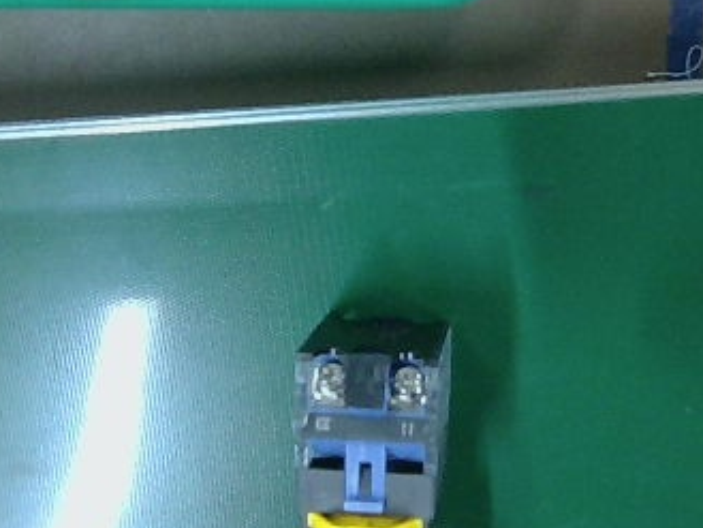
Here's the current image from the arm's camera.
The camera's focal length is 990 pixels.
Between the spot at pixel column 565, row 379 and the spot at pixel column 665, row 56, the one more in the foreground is the spot at pixel column 565, row 379.
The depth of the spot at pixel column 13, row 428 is 25 centimeters.
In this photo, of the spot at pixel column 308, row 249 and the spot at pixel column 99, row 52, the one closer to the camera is the spot at pixel column 308, row 249.
